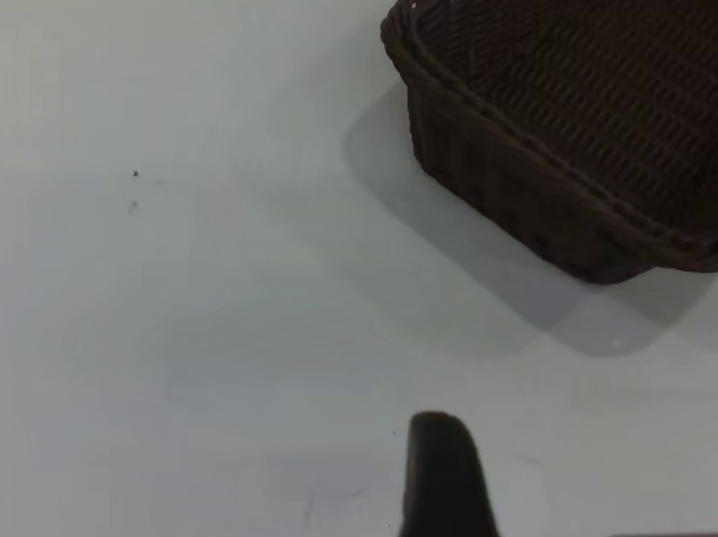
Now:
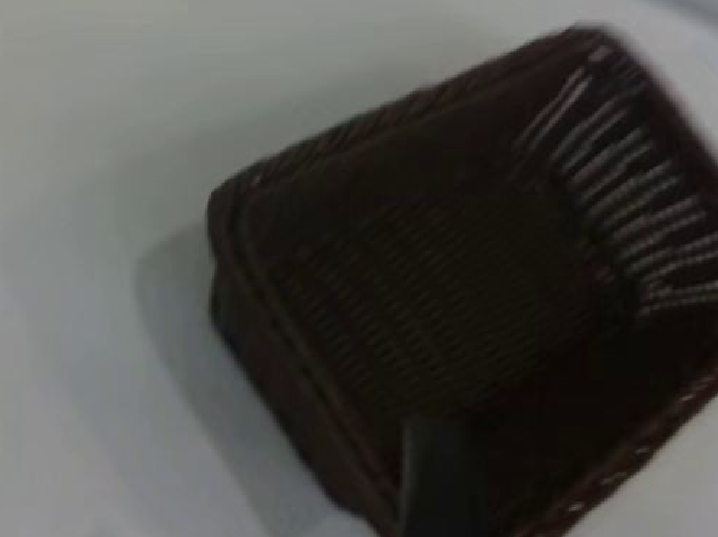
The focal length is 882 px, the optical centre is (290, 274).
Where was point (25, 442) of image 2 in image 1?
[296, 297]
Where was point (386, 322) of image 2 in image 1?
[582, 119]
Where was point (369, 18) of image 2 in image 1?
out of view
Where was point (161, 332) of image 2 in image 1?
[378, 187]
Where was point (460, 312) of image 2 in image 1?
[654, 90]
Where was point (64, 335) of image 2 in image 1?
[299, 210]
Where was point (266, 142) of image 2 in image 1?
hidden
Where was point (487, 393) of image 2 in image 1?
[707, 151]
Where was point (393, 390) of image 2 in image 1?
[610, 174]
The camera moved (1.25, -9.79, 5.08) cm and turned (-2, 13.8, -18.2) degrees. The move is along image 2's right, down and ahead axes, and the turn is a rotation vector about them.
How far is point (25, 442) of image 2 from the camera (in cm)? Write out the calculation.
In image 1: (296, 297)
Lens distortion: small
Without the rotation = (296, 297) rotated by (2, -13.8, 18.2) degrees = (81, 233)
Shift in y = 233 - 442 = -209 px
Pixels from centre = 233 - 274 = -41 px
Depth = (focal length * move down - pixels from centre * move ahead) / shift = (882 * (-9.79) - (-41) * 5.08) / (-209) = (-8634.78 - (-208.28)) / (-209) = -8426.5 / (-209) = 40.3 cm
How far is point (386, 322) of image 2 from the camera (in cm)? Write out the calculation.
In image 1: (582, 119)
Lens distortion: small
Without the rotation = (582, 119) rotated by (2, -13.8, 18.2) degrees = (400, 159)
Shift in y = 159 - 322 = -163 px
Pixels from centre = 159 - 274 = -115 px
Depth = (focal length * move down - pixels from centre * move ahead) / shift = (882 * (-9.79) - (-115) * 5.08) / (-163) = (-8634.78 - (-584.2)) / (-163) = -8050.58 / (-163) = 49.4 cm
